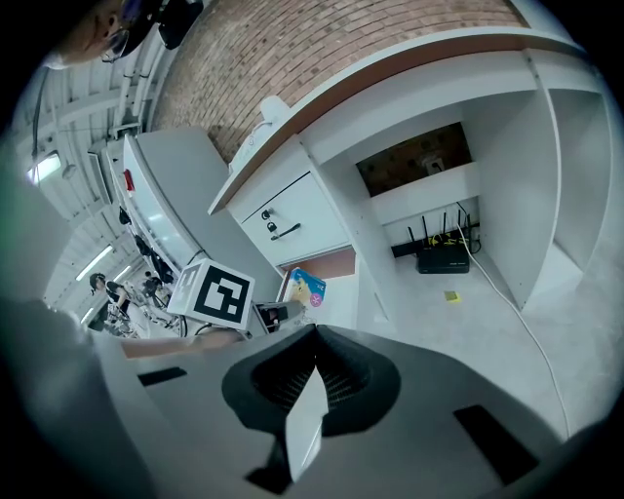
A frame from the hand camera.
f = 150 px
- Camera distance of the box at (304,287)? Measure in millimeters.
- 299mm
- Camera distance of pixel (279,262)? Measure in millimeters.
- 511mm
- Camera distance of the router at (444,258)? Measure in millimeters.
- 618mm
